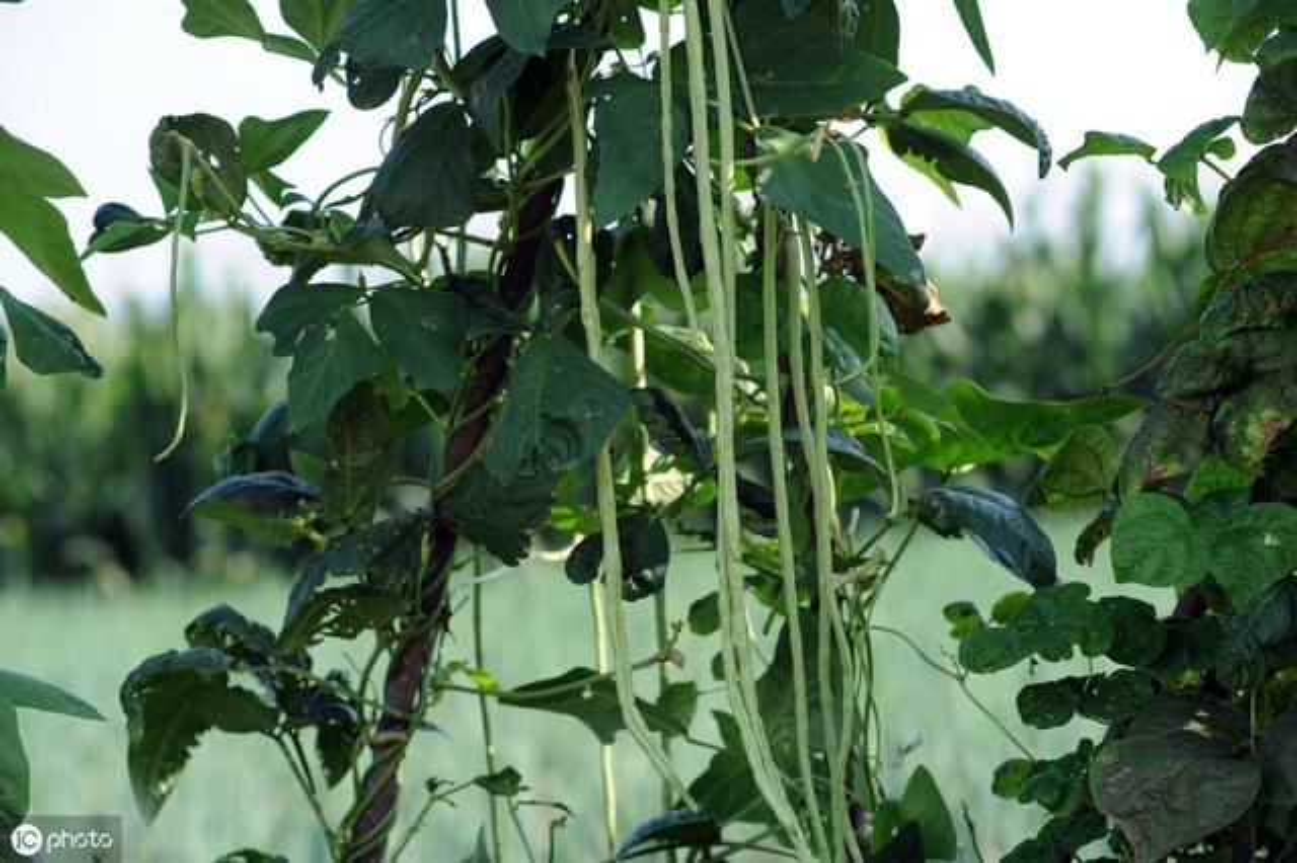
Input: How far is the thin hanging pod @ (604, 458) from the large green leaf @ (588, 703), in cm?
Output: Around 34.9 cm.
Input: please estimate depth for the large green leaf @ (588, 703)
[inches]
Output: It's roughly 75.4 in from the lens.
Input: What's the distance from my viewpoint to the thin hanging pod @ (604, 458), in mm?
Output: Close to 1618 mm.
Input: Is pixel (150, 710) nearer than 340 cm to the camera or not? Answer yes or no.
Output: yes
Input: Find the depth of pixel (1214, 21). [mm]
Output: Depth: 1688 mm.
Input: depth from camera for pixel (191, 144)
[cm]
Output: The depth is 170.0 cm.
